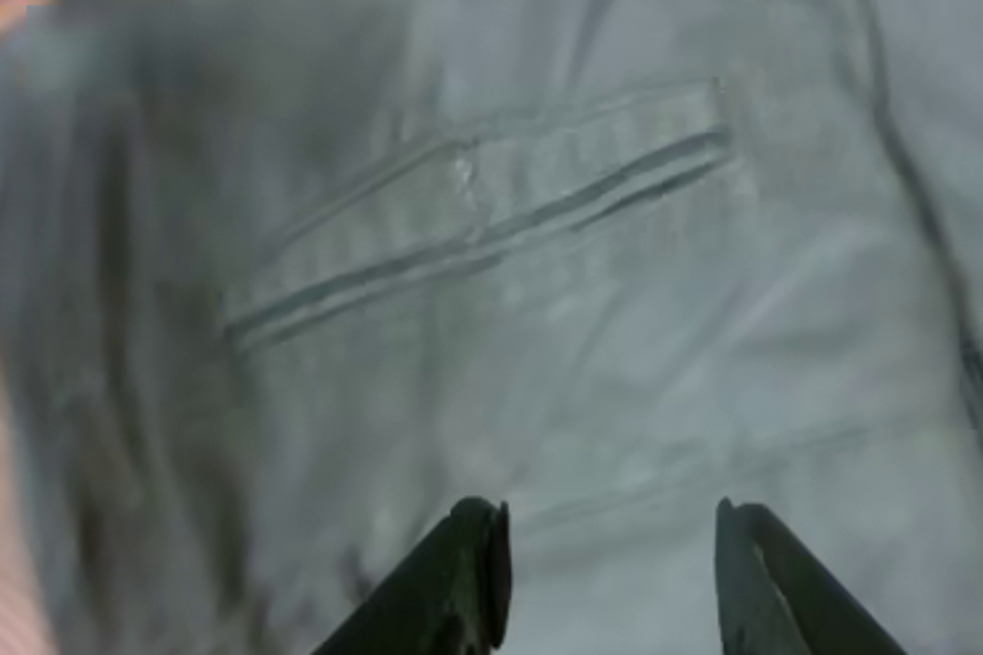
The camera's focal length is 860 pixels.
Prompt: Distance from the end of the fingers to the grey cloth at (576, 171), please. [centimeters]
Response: 13.6

